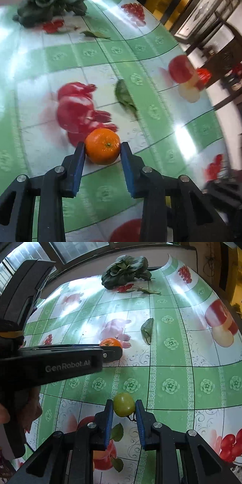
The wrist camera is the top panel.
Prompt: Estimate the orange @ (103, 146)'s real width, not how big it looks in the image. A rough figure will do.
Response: 3 cm

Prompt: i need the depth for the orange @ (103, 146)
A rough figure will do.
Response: 11 cm

